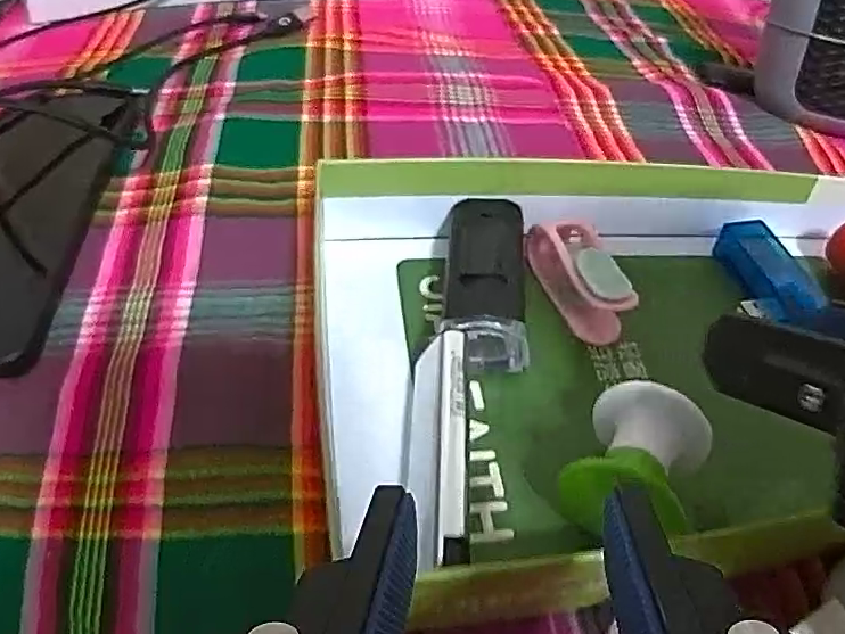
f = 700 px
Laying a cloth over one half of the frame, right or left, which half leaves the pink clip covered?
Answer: right
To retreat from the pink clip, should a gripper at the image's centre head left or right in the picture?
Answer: left
